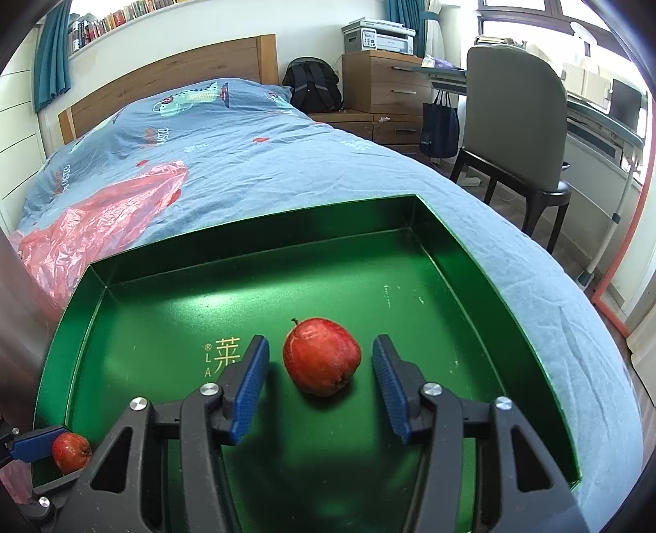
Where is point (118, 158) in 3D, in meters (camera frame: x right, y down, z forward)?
(-0.776, -0.449, 0.657)

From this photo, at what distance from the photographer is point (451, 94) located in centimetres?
106.9

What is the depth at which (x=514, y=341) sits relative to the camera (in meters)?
0.094

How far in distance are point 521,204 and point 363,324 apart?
176.5 centimetres

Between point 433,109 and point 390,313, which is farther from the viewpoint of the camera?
point 433,109

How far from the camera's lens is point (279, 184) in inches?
11.31

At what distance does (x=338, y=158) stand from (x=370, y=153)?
0.066 m

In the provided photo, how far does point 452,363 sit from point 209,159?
0.513m

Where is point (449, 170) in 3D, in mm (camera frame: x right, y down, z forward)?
(914, -743, 1509)

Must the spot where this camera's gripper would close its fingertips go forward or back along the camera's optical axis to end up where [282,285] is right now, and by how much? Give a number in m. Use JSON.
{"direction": "forward", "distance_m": 0.039}

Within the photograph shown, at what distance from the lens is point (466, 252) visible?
130 millimetres

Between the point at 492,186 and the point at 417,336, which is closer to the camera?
the point at 417,336

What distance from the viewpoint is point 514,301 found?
0.132 m

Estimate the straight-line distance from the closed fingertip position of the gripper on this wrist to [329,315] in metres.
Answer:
0.023

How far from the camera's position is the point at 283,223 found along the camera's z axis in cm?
18.8

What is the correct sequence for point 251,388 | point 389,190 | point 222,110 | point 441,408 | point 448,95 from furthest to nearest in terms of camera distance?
point 448,95, point 222,110, point 389,190, point 251,388, point 441,408

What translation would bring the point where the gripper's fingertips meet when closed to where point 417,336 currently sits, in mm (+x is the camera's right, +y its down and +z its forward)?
(55, -2, 4)

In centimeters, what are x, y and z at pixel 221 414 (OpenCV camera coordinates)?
(-3.2, 4.5, 6.7)

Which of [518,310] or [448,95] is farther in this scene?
[448,95]

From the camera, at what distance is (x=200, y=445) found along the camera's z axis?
51 mm

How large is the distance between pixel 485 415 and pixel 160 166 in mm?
620

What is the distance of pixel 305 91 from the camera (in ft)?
3.890

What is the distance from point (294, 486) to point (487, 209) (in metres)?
0.320

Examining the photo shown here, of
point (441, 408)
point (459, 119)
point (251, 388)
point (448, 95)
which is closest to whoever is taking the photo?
point (441, 408)

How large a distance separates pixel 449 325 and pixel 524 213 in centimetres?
170.8

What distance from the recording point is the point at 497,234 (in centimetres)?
19.0

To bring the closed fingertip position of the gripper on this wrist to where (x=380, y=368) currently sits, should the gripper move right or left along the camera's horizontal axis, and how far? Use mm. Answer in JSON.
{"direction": "right", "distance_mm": 25}
